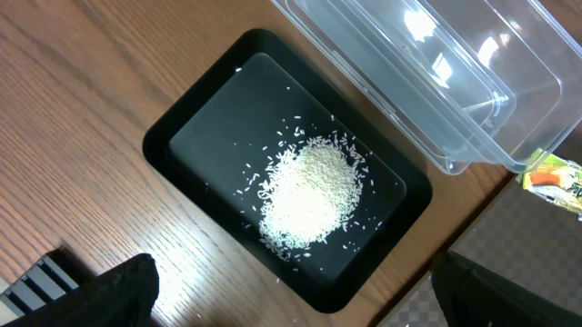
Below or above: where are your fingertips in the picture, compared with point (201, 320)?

The fingertips appear above point (201, 320) in the picture.

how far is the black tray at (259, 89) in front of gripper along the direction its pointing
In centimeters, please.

I'd say 28.1 centimeters.

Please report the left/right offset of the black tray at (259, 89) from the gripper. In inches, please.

Just about 1.6 inches left.

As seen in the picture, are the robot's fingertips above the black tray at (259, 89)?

No.

